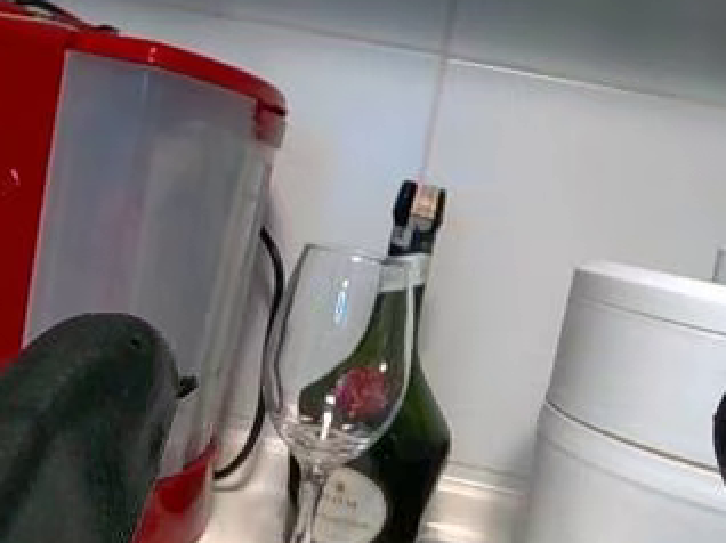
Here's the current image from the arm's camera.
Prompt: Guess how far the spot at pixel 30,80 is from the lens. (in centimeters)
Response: 44 centimeters

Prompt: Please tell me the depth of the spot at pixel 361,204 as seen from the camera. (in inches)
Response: 26 inches

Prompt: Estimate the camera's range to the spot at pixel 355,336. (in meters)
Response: 0.47 meters

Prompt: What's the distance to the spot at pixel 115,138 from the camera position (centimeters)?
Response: 45 centimeters

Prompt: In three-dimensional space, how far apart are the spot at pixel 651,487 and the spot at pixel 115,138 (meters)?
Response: 0.30 meters

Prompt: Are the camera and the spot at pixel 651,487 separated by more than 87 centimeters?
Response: No

